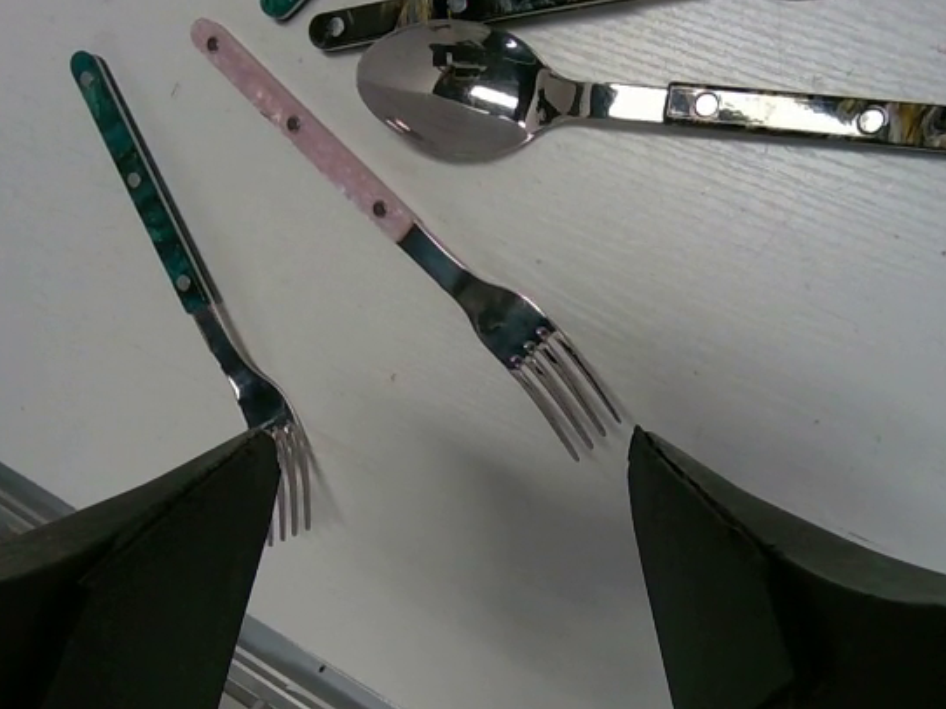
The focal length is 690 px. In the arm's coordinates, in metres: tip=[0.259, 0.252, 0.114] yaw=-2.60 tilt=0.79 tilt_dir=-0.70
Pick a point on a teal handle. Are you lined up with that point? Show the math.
Teal handle: at (114, 119)
Spot straight below the gripper: (552, 377)
Gap right in the image ≈ -0.179 m
Gap up in the image ≈ 0.097 m
Image right, in the arm's axes = (cos(yaw), sin(yaw)) = (cos(-2.60), sin(-2.60)) = (-0.857, -0.516)
Image up, in the arm's axes = (-sin(yaw), cos(yaw)) = (0.516, -0.857)
Move = gap right × image right + gap up × image up = -0.179 × (-0.857, -0.516) + 0.097 × (0.516, -0.857) = (0.203, 0.009) m
New position = tip + move = (0.259, 0.252) + (0.203, 0.009) = (0.462, 0.261) m
Distance to move = √(0.203² + 0.009²) = 0.203 m
Lined up (within 0.02 m)? 0.203 ≥ 0.02, so no
